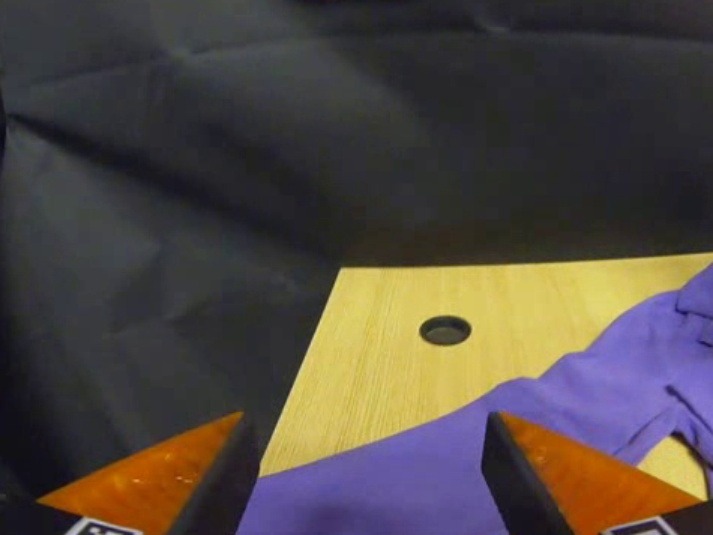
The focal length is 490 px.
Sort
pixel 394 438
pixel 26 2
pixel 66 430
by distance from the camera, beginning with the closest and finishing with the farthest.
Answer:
pixel 394 438
pixel 26 2
pixel 66 430

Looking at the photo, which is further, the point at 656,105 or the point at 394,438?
the point at 656,105

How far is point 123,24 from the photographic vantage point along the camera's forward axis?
0.46 metres

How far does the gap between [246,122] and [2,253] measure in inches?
16.23

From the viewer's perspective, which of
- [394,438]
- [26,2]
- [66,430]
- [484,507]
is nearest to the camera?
[484,507]

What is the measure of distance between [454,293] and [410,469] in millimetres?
287

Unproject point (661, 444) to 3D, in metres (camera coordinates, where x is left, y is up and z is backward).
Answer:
(-0.244, -0.171, -0.311)

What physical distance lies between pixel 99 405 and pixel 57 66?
0.55 metres

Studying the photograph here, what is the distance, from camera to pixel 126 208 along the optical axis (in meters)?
0.61

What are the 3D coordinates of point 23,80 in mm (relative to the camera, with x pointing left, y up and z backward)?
(469, 278, -502)

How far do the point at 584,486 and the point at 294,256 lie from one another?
1.917 ft

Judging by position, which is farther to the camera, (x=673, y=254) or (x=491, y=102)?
(x=673, y=254)

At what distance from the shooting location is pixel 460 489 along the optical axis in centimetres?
31.2

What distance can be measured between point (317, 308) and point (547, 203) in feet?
1.17

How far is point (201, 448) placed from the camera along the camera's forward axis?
0.12 m

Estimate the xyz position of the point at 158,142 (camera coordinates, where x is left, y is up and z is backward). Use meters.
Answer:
(0.254, 0.176, -0.555)

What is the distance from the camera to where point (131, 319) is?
2.104 ft

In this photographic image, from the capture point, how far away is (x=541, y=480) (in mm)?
105

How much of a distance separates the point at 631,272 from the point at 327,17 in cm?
51.2

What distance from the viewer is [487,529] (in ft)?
0.90

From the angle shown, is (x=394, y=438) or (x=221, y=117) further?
(x=221, y=117)

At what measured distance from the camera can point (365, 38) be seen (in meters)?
0.46

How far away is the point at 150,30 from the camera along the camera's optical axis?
46.8 centimetres
